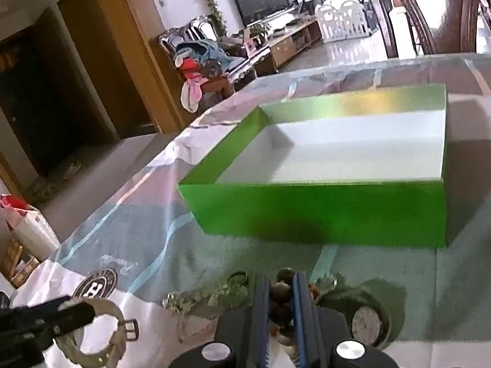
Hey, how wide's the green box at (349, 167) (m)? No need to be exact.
around 0.29 meters

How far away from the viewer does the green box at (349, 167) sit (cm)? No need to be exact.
around 43 centimeters

